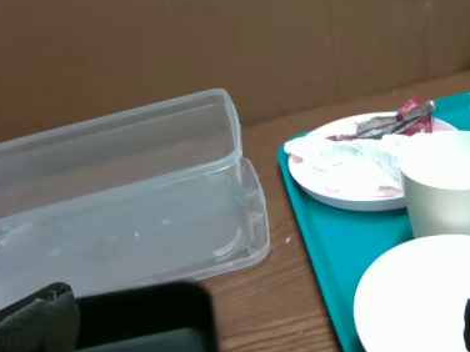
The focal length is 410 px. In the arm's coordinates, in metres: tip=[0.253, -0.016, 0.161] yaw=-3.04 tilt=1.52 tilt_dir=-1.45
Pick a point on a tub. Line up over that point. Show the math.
Tub: at (86, 206)
Going straight down, the gripper lands: below the image
Offset right in the image: about -0.160 m
Offset up in the image: about 0.187 m
Image right, in the arm's axes = (cos(yaw), sin(yaw)) = (cos(-3.04), sin(-3.04)) = (-0.995, -0.101)
Image up, in the arm's axes = (-sin(yaw), cos(yaw)) = (0.101, -0.995)
Move = offset right * image right + offset up * image up = -0.160 * (-0.995, -0.101) + 0.187 * (0.101, -0.995) = (0.178, -0.170) m
Target = tip + move = (0.253, -0.016) + (0.178, -0.170) = (0.431, -0.186) m
Length of the move = sqrt(0.178^2 + (-0.170)^2) = 0.246 m
Lined up before moving (within 0.02 m)? 0.246 >= 0.02, so no
